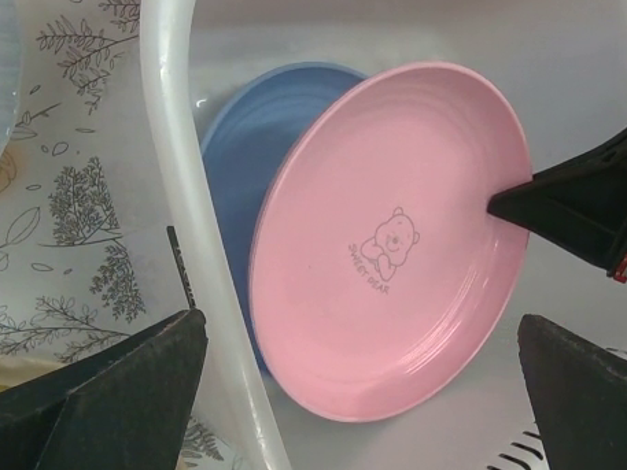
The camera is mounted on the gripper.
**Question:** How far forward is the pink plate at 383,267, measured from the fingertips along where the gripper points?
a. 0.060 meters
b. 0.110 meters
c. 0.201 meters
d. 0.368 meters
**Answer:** b. 0.110 meters

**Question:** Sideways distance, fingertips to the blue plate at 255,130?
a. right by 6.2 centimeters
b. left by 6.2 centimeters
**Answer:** b. left by 6.2 centimeters

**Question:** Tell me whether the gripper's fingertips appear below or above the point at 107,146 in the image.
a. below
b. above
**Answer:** a. below

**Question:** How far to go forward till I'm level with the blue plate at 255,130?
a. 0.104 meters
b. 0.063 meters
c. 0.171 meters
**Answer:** c. 0.171 meters

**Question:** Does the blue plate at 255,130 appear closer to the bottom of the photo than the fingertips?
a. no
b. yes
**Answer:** a. no

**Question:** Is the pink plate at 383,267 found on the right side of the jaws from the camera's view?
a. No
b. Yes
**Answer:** b. Yes

